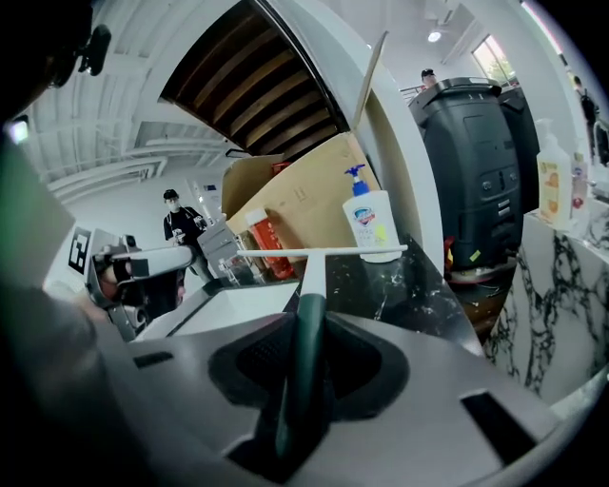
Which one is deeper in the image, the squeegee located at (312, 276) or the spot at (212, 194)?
the spot at (212, 194)
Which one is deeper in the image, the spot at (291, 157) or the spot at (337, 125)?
the spot at (291, 157)
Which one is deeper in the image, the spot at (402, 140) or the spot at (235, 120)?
the spot at (235, 120)
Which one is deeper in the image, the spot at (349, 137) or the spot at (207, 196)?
the spot at (207, 196)
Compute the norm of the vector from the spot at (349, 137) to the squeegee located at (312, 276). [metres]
0.29 m
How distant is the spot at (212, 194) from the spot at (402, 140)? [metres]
3.08 m
